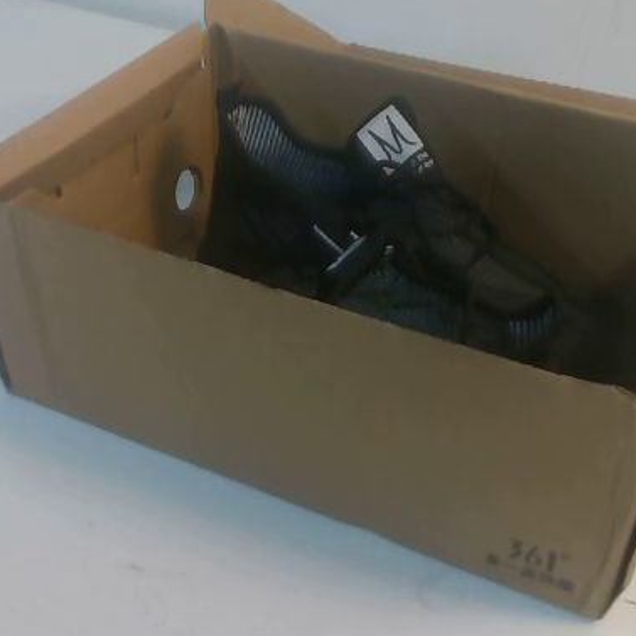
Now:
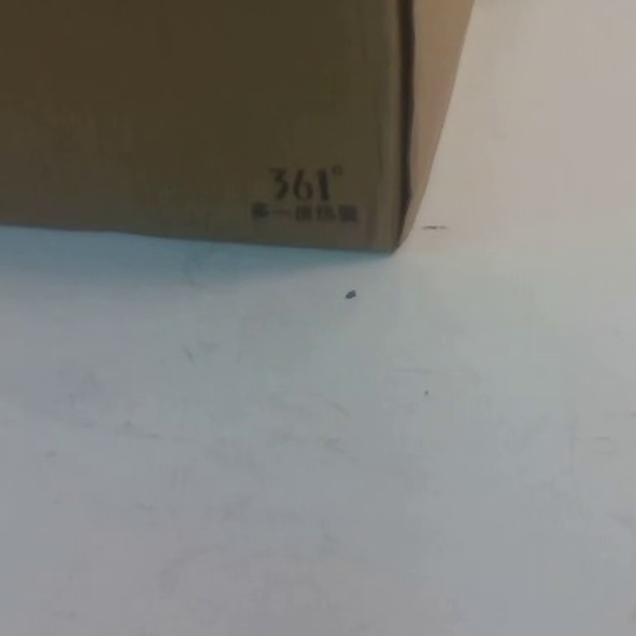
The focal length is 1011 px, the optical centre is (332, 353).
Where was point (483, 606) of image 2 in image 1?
out of view
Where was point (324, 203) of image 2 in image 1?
[548, 572]
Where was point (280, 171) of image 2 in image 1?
[519, 542]
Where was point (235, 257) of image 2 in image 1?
[464, 585]
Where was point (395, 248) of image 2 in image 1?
[599, 619]
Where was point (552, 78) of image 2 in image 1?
out of view
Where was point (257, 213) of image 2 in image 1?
[490, 560]
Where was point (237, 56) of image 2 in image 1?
[509, 463]
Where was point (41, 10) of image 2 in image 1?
[369, 392]
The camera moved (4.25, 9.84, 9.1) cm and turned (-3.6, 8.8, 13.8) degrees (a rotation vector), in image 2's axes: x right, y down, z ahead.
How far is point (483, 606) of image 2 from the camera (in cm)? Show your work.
Match in image 1: out of view, so can't triangulate
Estimated depth ~ 24.5 cm
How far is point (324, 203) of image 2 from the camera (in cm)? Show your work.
Match in image 1: (548, 572)
Lens distortion: small
Without the rotation = (548, 572) rotated by (3.6, -8.8, -13.8) degrees = (426, 465)
Parallax in y = 465 - 203 = 262 px
Pixels from centre = 465 - 353 = 112 px
Depth = (focal length * move down - pixels from centre * move ahead) / parallax = (1011 * 9.84 - 112 * 9.1) / 262 = (9948.24 - 1019.2) / 262 = 8929.04 / 262 = 34.1 cm
